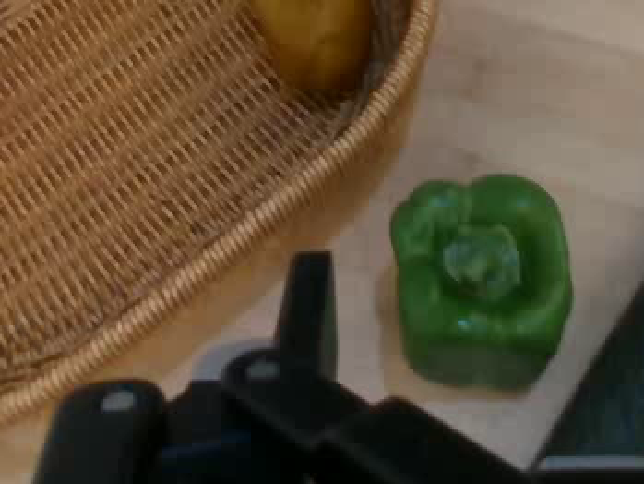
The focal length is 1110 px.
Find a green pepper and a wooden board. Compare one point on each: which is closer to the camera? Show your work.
Green pepper: pixel (486, 296), depth ≈ 40.2 cm
Wooden board: pixel (593, 78), depth ≈ 52.2 cm
Compare the depths: 40.2 < 52.2
Closer to the camera: green pepper
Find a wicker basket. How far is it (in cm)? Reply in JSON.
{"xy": [137, 145], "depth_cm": 52.4}
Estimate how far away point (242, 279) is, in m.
0.476
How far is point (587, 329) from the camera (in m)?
0.460
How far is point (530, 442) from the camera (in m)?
0.443
